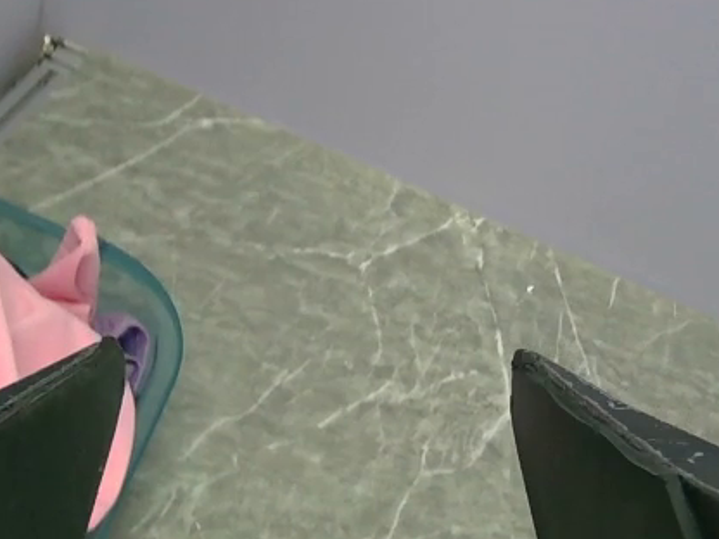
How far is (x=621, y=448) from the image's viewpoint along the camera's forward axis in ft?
0.299

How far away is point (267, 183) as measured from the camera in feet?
2.118

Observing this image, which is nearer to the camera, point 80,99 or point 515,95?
point 80,99

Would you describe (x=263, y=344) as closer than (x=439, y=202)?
Yes

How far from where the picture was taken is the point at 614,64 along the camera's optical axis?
637 mm

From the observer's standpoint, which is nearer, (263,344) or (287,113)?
(263,344)

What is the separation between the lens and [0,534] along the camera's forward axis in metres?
0.096

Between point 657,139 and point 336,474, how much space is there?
1.529 feet

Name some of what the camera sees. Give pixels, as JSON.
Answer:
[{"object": "purple shirt", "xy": [128, 349]}]

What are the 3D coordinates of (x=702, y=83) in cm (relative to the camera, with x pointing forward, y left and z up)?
(63.8, -32.0, 17.3)

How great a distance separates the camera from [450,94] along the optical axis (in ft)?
2.217

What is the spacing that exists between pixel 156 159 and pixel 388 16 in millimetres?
252

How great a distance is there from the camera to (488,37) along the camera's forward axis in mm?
636

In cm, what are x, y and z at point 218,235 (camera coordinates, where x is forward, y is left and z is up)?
(57.2, 12.0, 2.8)

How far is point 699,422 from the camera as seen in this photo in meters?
0.670

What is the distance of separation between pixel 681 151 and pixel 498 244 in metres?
0.202

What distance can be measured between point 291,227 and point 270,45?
7.46 inches

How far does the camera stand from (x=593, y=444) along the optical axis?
0.101 m
